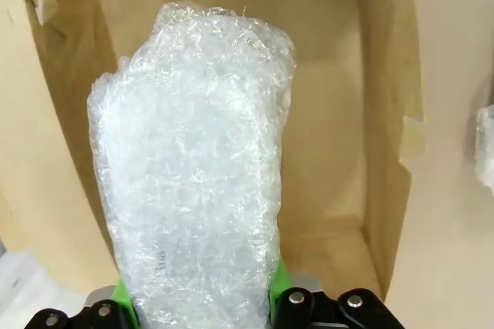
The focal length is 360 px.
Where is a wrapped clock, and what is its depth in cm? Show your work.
Position in the image: (193, 171)
Opposite edges: (100, 190), (280, 194)
Apparent size = √((280 - 100)² + (194 - 190)²) = 180 px
Actual size ≈ 5.4 cm
Distance from the camera = focal length · actual size / apparent size = 360 · 5.4 / 180 = 10.8 cm
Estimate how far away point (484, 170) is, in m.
0.208
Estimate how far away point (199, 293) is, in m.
0.110
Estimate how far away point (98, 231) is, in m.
0.230
